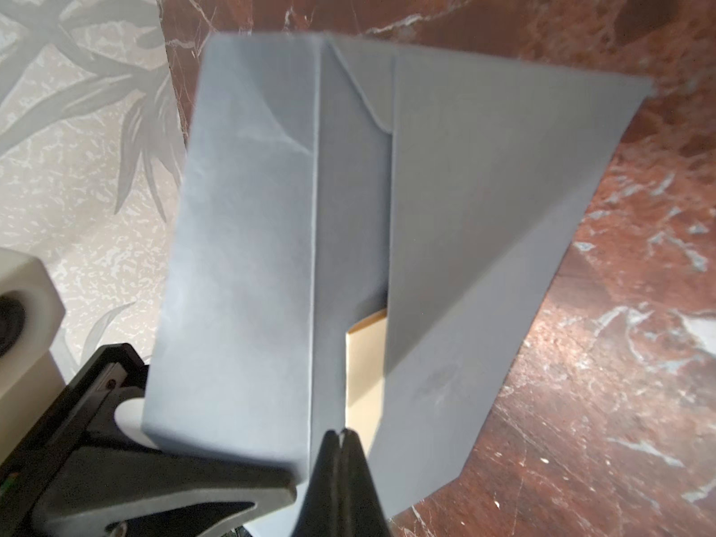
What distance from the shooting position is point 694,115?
0.322 feet

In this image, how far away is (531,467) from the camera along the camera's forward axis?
17.5 centimetres

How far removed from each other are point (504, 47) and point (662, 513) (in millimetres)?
193

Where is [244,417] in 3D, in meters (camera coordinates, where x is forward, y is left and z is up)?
(0.097, 0.038, -0.046)

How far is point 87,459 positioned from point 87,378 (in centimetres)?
4.7

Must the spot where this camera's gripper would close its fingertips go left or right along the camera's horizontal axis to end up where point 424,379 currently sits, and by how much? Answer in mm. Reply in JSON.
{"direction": "right", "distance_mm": 31}

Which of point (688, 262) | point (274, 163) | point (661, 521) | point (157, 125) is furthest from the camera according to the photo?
point (157, 125)

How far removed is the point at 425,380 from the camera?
0.391ft

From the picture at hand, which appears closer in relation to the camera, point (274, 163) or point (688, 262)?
point (274, 163)

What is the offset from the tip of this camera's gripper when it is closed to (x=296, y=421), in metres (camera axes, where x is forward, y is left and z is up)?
(0.004, 0.015, 0.004)

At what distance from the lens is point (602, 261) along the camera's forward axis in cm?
12.4

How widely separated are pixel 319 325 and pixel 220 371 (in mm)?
33

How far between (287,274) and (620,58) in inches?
4.93

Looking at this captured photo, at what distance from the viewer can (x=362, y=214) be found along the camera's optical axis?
0.229ft

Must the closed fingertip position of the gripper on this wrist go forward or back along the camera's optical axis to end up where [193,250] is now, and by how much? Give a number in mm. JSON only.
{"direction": "back", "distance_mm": 28}

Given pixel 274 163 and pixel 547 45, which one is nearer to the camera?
pixel 274 163

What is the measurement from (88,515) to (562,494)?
212 mm

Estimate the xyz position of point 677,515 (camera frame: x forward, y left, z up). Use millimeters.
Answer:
(132, -130, -94)

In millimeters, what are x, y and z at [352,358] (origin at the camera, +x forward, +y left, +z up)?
(91, 2, -25)

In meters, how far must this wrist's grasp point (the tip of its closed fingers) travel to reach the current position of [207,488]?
0.05

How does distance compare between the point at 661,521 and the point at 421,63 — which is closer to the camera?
the point at 421,63

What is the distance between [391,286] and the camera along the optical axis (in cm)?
8.5

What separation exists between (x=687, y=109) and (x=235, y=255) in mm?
138

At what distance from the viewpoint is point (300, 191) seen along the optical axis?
0.202 feet

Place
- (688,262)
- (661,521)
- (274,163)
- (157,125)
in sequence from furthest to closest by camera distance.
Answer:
(157,125) → (661,521) → (688,262) → (274,163)

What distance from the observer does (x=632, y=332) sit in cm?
12.4

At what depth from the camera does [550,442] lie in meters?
0.16
